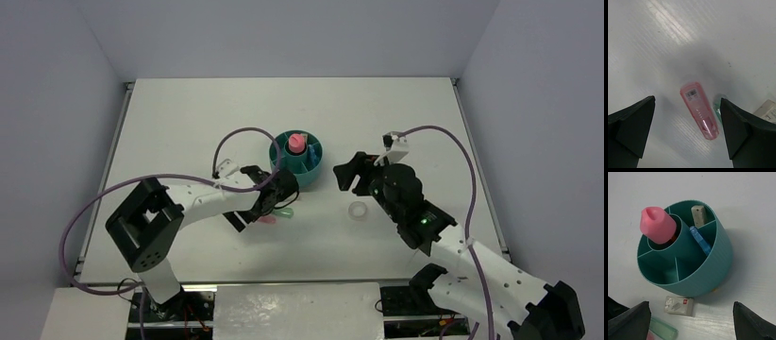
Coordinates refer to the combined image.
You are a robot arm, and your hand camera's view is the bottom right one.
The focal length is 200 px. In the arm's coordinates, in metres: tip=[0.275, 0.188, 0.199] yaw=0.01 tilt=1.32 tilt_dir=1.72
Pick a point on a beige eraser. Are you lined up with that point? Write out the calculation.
Beige eraser: pixel (699, 213)
Going straight down, the gripper lands at: (754, 337)
Gap right in the picture ≈ -0.041 m
Gap up in the picture ≈ 0.179 m
Picture right, in the arm's axes = (cos(yaw), sin(yaw)) = (cos(0.01), sin(0.01)) = (1.000, 0.010)
Picture up, in the arm's axes = (-sin(yaw), cos(yaw)) = (-0.010, 1.000)
Move = gap right × picture right + gap up × picture up = -0.041 × (1.000, 0.010) + 0.179 × (-0.010, 1.000) = (-0.043, 0.179) m
New position = tip + move = (0.275, 0.188) + (-0.043, 0.179) = (0.232, 0.367) m
Length of the move = √((-0.043)² + 0.179²) = 0.184 m
Lined up (within 0.02 m)? 0.184 ≥ 0.02, so no
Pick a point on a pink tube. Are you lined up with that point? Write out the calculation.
Pink tube: pixel (658, 222)
Going straight down, the gripper lands at: (754, 337)
Gap right in the picture ≈ -0.065 m
Gap up in the picture ≈ 0.124 m
Picture right, in the arm's axes = (cos(yaw), sin(yaw)) = (cos(0.01), sin(0.01)) = (1.000, 0.010)
Picture up, in the arm's axes = (-sin(yaw), cos(yaw)) = (-0.010, 1.000)
Move = gap right × picture right + gap up × picture up = -0.065 × (1.000, 0.010) + 0.124 × (-0.010, 1.000) = (-0.066, 0.123) m
New position = tip + move = (0.275, 0.188) + (-0.066, 0.123) = (0.209, 0.311) m
Length of the move = √((-0.066)² + 0.123²) = 0.140 m
Lined up (within 0.02 m)? 0.140 ≥ 0.02, so no
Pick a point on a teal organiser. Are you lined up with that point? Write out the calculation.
Teal organiser: pixel (717, 256)
Going straight down, the gripper lands at: (754, 337)
Gap right in the picture ≈ -0.018 m
Gap up in the picture ≈ 0.101 m
Picture right, in the arm's axes = (cos(yaw), sin(yaw)) = (cos(0.01), sin(0.01)) = (1.000, 0.010)
Picture up, in the arm's axes = (-sin(yaw), cos(yaw)) = (-0.010, 1.000)
Move = gap right × picture right + gap up × picture up = -0.018 × (1.000, 0.010) + 0.101 × (-0.010, 1.000) = (-0.019, 0.101) m
New position = tip + move = (0.275, 0.188) + (-0.019, 0.101) = (0.256, 0.289) m
Length of the move = √((-0.019)² + 0.101²) = 0.103 m
Lined up (within 0.02 m)? 0.103 ≥ 0.02, so no
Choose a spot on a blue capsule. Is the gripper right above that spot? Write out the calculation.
Blue capsule: pixel (700, 240)
Going straight down, the gripper lands at: (754, 337)
Gap right in the picture ≈ -0.037 m
Gap up in the picture ≈ 0.123 m
Picture right, in the arm's axes = (cos(yaw), sin(yaw)) = (cos(0.01), sin(0.01)) = (1.000, 0.010)
Picture up, in the arm's axes = (-sin(yaw), cos(yaw)) = (-0.010, 1.000)
Move = gap right × picture right + gap up × picture up = -0.037 × (1.000, 0.010) + 0.123 × (-0.010, 1.000) = (-0.038, 0.123) m
New position = tip + move = (0.275, 0.188) + (-0.038, 0.123) = (0.237, 0.311) m
Length of the move = √((-0.038)² + 0.123²) = 0.129 m
Lined up (within 0.02 m)? 0.129 ≥ 0.02, so no
